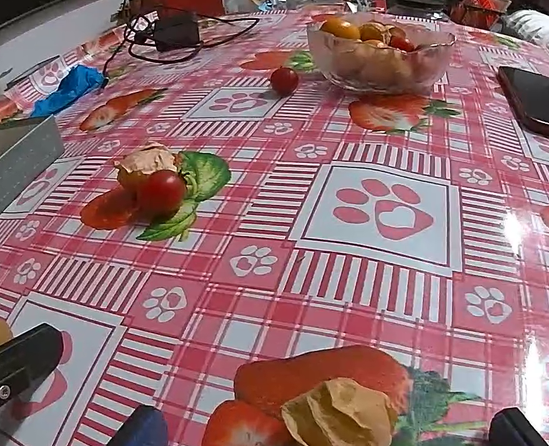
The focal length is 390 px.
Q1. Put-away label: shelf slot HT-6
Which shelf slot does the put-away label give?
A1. Slot HT-6

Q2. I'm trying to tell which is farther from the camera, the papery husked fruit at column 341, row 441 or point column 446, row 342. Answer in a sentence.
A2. Out of the papery husked fruit at column 341, row 441 and point column 446, row 342, the one further from the camera is point column 446, row 342.

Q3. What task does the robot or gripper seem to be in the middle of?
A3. It seems to be picking up small items from the table, perhaps to gather them in the bowl.

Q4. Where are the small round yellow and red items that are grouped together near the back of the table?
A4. In the clear bowl

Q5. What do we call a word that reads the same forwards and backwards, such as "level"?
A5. A word that reads the same in both directions is called a palindrome.

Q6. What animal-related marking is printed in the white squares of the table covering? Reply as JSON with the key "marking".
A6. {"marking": "paw print"}

